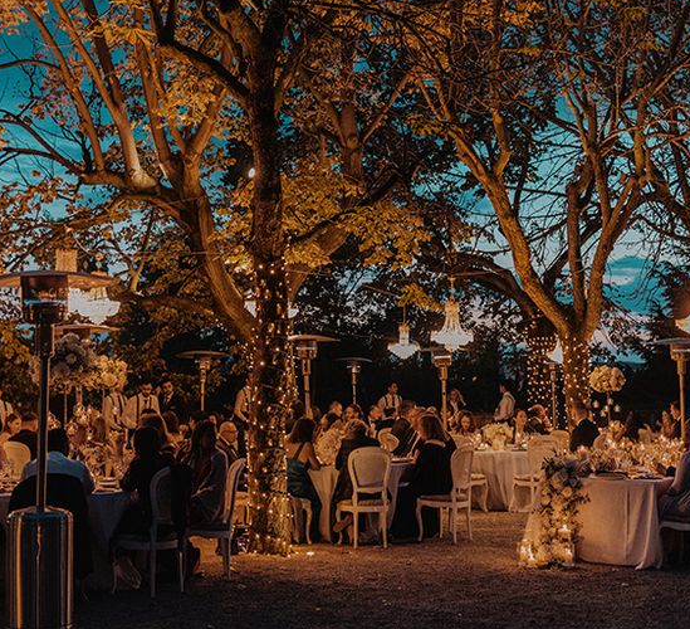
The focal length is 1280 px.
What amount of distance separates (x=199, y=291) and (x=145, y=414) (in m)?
11.2

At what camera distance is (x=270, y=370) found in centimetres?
1293

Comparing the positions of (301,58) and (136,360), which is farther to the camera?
(136,360)

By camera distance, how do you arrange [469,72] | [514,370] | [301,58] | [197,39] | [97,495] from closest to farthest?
[97,495], [301,58], [469,72], [197,39], [514,370]

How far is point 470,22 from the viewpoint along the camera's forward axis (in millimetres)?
18054

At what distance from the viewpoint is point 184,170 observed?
61.0 ft

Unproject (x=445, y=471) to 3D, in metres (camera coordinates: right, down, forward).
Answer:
(1.14, 1.77, 14.53)

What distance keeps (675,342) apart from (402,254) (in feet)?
17.3

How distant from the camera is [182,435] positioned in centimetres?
1805

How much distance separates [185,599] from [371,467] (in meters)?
3.89

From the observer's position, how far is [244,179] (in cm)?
2191

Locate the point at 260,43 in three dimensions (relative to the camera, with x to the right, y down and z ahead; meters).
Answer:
(-0.83, -2.68, 12.63)

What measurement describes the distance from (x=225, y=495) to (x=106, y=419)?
6636 millimetres

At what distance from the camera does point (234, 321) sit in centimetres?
1917

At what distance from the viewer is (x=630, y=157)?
62.4 ft

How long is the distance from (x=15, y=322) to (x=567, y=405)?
31.7 ft

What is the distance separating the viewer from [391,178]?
15447 millimetres

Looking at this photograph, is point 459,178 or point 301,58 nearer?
point 301,58

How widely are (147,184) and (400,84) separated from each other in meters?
3.94

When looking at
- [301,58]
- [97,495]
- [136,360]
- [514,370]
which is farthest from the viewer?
[514,370]

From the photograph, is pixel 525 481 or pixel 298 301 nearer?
pixel 525 481

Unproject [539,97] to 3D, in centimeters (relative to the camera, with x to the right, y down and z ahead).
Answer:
(299, -332, 1948)

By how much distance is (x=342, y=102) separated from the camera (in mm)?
21072
